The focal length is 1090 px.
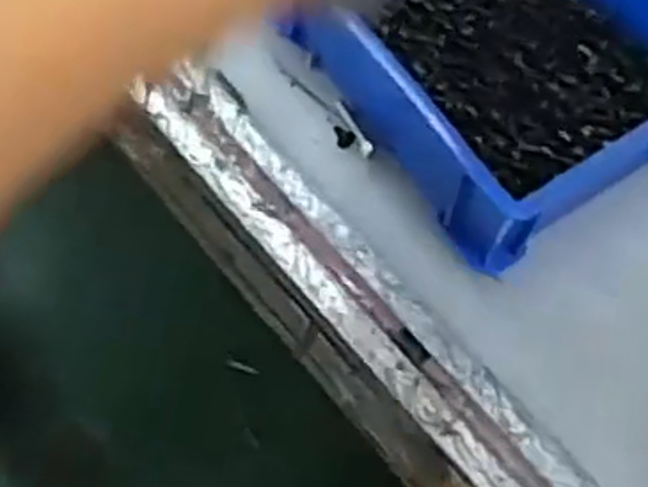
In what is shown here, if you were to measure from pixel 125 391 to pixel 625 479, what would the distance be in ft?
2.76

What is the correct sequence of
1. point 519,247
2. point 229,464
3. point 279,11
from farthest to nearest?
point 229,464, point 279,11, point 519,247

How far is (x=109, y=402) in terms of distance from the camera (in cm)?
122.1

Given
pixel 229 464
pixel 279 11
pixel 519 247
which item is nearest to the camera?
pixel 519 247

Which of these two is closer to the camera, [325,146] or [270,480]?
[325,146]

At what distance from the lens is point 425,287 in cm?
49.5

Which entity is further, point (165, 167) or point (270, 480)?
point (270, 480)

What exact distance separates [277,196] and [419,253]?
2.78 inches

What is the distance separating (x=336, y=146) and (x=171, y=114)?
82 mm

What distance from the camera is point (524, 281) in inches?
19.80

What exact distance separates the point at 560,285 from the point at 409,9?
0.502ft

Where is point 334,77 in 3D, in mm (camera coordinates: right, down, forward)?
(5, -83, 542)

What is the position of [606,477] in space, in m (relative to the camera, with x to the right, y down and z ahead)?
(0.117, 0.096, 0.464)

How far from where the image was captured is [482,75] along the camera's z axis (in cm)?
51.8

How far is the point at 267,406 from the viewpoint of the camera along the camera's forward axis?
1.26m

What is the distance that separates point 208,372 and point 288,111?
30.06 inches

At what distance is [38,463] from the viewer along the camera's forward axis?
1170mm

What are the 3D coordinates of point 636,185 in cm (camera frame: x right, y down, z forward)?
(15.0, -2.8, 52.7)

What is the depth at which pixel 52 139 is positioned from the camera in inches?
11.56

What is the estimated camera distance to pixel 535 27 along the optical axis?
0.53 m

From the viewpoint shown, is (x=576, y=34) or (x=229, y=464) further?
(x=229, y=464)

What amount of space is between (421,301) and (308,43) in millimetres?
147

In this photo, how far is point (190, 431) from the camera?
1.23 meters
